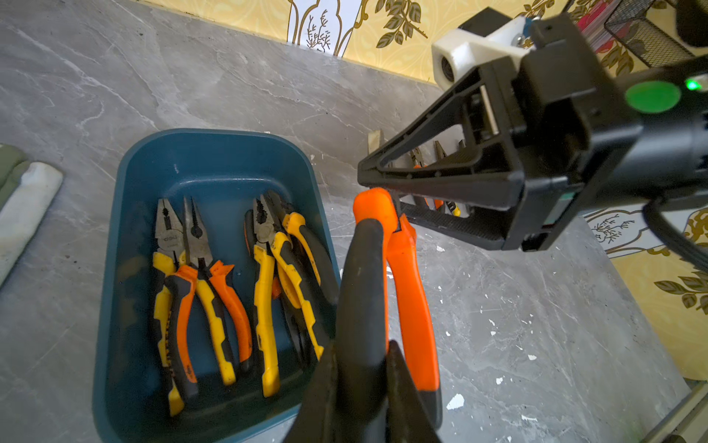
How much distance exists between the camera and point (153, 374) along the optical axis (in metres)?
0.192

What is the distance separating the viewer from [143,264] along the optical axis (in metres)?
0.211

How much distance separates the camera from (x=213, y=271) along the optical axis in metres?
0.226

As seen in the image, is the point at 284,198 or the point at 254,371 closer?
the point at 254,371

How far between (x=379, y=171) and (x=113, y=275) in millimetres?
190

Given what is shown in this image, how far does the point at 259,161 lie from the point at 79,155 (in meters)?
0.172

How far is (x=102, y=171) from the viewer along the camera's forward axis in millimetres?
251

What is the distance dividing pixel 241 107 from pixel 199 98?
52 mm

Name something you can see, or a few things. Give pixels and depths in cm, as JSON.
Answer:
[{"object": "box", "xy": [218, 165], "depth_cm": 27.6}]

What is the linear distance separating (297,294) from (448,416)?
21.8 centimetres

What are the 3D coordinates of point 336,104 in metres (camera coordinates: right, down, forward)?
(-0.035, -0.182, 0.442)

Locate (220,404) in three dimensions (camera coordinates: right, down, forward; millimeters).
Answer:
(-110, 145, 201)

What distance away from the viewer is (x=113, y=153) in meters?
0.262

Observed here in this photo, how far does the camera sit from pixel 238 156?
0.277m

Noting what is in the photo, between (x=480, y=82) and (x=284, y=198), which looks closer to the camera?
(x=480, y=82)

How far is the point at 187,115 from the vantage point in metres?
0.317

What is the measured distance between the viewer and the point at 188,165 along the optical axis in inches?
10.29

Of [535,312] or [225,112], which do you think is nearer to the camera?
[225,112]
